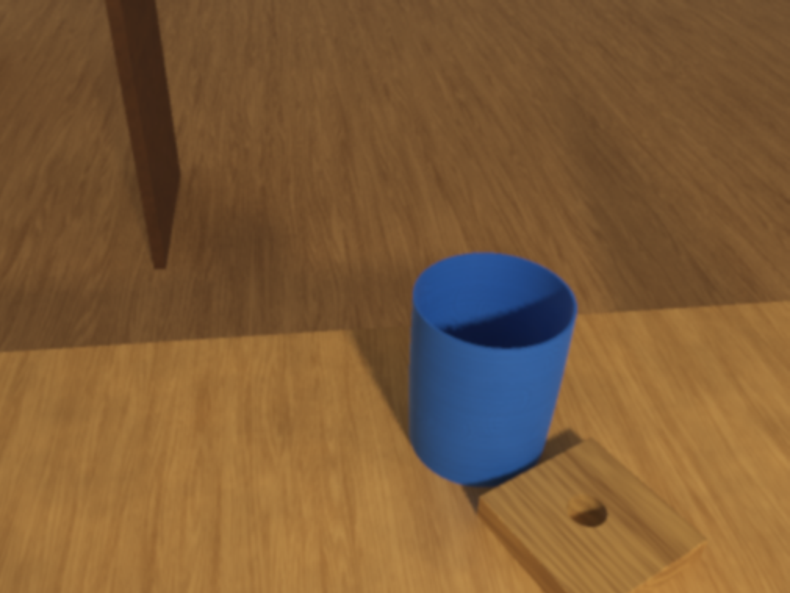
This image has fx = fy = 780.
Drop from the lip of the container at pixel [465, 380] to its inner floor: 14.1 cm
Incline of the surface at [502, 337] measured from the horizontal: 89 deg
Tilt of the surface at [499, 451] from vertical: 2 deg
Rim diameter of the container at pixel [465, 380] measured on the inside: 11.5 cm
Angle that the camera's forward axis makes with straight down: 54 deg
